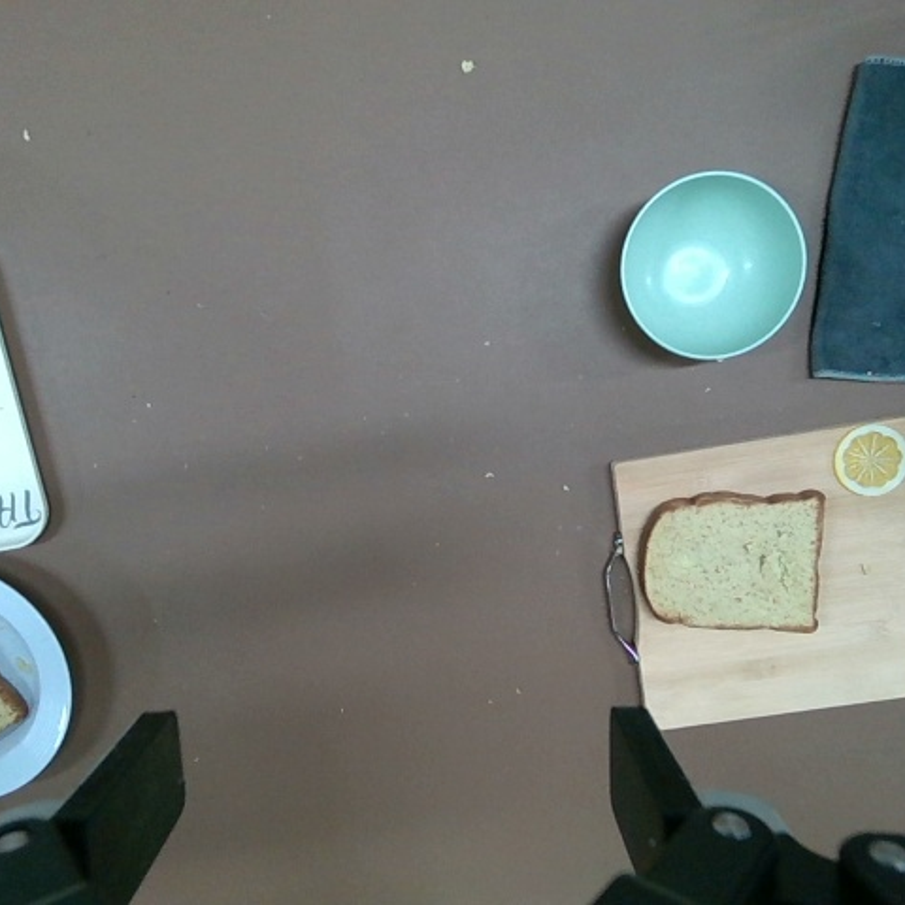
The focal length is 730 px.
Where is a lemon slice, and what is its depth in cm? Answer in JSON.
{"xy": [875, 453], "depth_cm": 57.8}
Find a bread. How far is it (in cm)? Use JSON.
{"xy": [728, 560], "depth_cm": 59.8}
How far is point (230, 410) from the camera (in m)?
0.609
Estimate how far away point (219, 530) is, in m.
0.625
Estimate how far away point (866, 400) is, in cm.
58.6
